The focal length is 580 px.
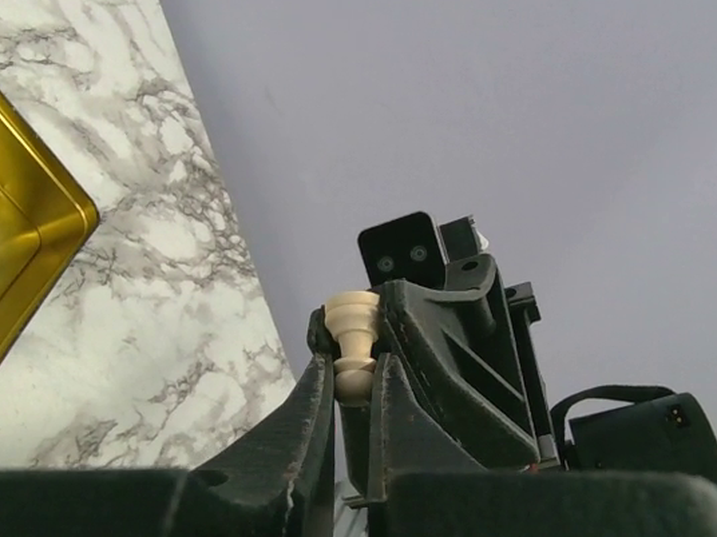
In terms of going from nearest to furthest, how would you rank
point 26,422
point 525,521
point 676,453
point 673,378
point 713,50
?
1. point 525,521
2. point 676,453
3. point 26,422
4. point 713,50
5. point 673,378

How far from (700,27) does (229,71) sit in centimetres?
51.4

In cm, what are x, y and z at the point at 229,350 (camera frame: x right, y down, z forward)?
(-12.8, 8.3, 58.3)

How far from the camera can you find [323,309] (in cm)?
15.3

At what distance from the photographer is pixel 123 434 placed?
41.8cm

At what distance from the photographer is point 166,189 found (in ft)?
1.871

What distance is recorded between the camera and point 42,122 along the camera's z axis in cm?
44.1

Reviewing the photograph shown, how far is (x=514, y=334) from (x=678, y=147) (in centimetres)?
47.6

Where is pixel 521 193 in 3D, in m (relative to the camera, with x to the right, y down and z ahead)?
(0.182, -0.084, 0.646)

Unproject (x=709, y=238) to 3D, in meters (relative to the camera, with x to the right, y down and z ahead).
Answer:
(0.380, -0.033, 0.607)

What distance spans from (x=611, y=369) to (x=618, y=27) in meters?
0.372

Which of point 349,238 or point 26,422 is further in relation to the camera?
point 349,238

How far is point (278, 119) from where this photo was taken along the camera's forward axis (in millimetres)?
697

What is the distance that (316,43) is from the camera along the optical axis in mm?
673

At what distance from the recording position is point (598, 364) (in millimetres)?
655

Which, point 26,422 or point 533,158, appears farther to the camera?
point 533,158

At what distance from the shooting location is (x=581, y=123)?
0.620m

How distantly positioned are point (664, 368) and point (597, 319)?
0.094m

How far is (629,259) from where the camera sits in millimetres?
630

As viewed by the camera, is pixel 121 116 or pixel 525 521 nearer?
pixel 525 521

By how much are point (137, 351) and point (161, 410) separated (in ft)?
0.167

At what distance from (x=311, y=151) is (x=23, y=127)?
37.4 cm

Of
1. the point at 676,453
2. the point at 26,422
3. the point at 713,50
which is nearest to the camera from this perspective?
the point at 676,453
